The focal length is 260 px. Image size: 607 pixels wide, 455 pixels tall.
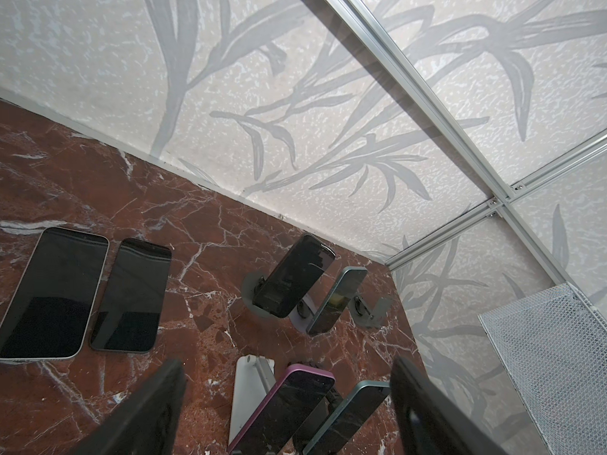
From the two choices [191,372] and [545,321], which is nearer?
[191,372]

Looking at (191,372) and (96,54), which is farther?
(96,54)

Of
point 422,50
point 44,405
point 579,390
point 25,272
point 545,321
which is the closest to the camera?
point 44,405

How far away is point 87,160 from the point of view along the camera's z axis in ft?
1.281

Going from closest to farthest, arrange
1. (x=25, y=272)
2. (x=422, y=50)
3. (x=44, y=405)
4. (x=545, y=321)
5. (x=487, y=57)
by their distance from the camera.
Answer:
1. (x=44, y=405)
2. (x=25, y=272)
3. (x=422, y=50)
4. (x=487, y=57)
5. (x=545, y=321)

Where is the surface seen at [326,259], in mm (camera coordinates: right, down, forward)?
(36, 49, 420)

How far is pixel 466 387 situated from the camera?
70.3 centimetres

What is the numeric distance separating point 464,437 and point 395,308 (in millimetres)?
795

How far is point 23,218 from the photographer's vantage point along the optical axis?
11.77 inches

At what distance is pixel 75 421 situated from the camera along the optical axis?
24.7 centimetres

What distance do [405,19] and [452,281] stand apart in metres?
0.672

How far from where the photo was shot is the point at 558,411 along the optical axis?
1.839ft

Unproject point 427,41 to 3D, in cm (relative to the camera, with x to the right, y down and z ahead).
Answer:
(20.5, -29.0, 43.8)

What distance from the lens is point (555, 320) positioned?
1.971 feet

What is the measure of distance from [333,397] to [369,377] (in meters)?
0.215

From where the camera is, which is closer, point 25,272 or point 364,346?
point 25,272

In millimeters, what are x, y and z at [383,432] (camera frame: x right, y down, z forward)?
(156, 377, 514)

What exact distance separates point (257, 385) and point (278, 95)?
45.7cm

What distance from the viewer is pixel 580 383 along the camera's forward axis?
553 millimetres

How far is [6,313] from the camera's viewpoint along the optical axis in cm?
24.5

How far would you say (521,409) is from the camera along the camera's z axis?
0.615 m

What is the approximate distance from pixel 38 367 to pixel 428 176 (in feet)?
2.553

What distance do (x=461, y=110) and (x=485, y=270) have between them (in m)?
0.437
